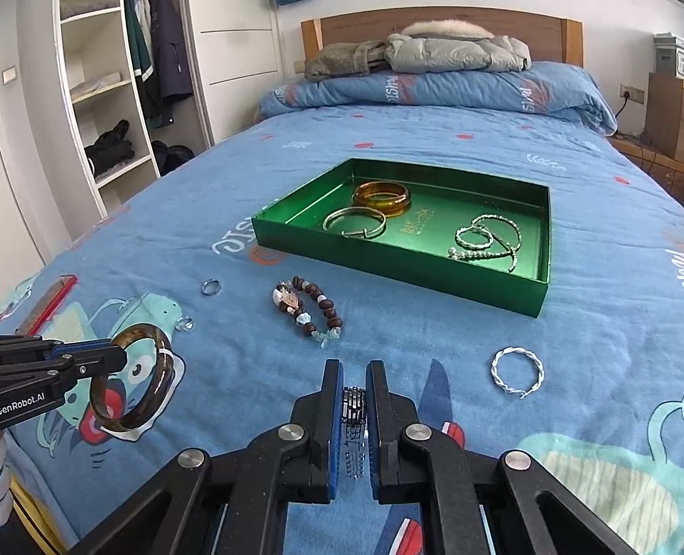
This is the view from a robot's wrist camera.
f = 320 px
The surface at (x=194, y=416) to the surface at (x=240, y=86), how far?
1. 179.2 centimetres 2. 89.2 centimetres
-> 1
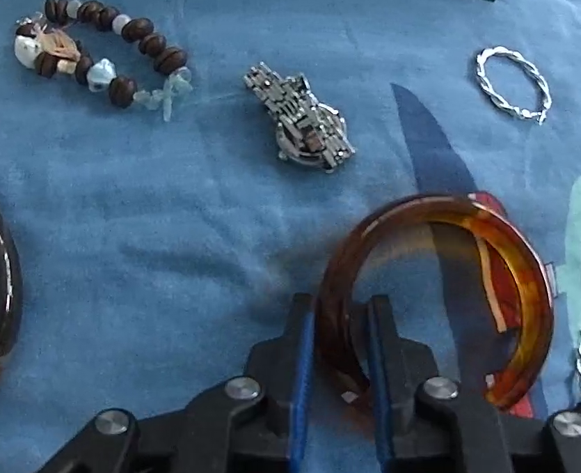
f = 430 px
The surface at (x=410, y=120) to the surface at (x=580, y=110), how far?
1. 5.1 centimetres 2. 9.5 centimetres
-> 2
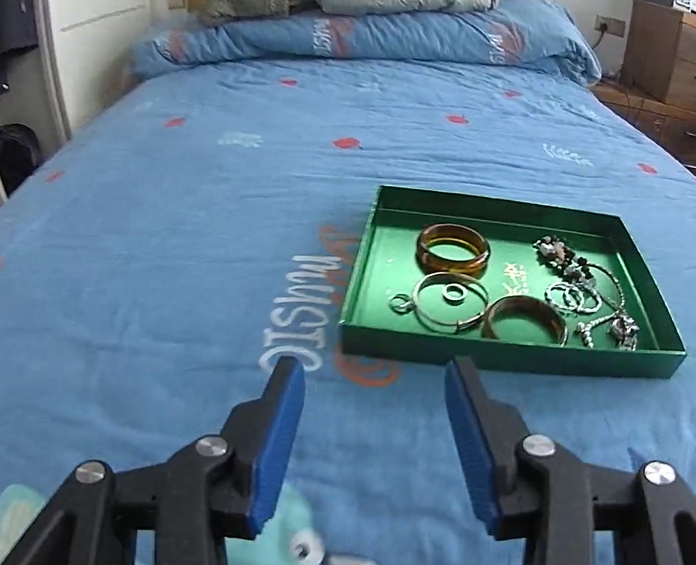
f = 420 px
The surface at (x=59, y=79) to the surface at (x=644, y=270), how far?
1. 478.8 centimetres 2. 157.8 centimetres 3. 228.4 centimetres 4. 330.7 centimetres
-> 2
